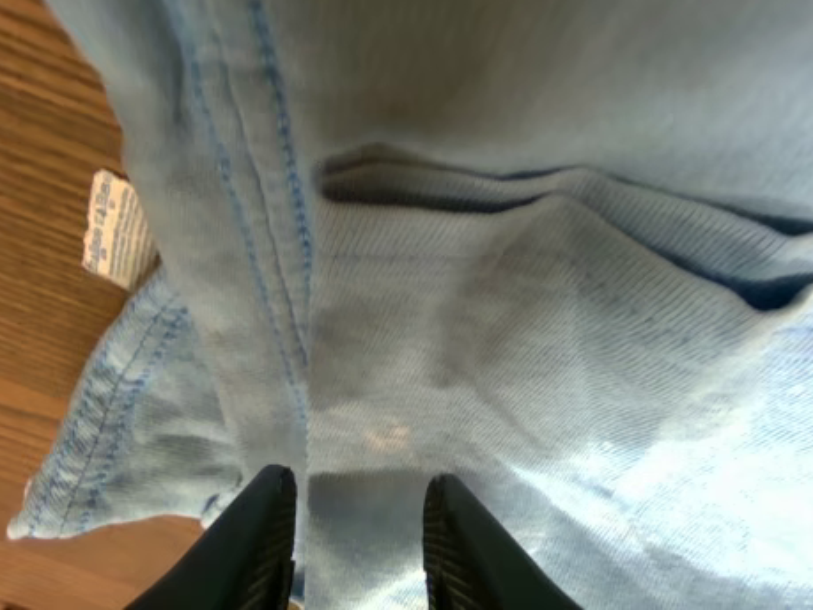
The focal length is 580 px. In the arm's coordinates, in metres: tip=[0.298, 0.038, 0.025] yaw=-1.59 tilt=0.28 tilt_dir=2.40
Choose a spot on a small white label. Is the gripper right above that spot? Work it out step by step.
Small white label: pixel (119, 258)
Going straight down, the gripper lands at: (384, 382)
Offset right in the picture ≈ -0.057 m
Offset up in the picture ≈ 0.017 m
Picture right, in the arm's axes = (cos(yaw), sin(yaw)) = (cos(-1.59), sin(-1.59)) = (-0.019, -1.000)
Picture up, in the arm's axes = (-sin(yaw), cos(yaw)) = (1.000, -0.019)
Move = offset right × picture right + offset up × picture up = -0.057 × (-0.019, -1.000) + 0.017 × (1.000, -0.019) = (0.018, 0.057) m
Target = tip + move = (0.298, 0.038) + (0.018, 0.057) = (0.316, 0.095) m
Distance to move = √(0.018² + 0.057²) = 0.060 m
Lined up (within 0.02 m)? 0.060 ≥ 0.02, so no
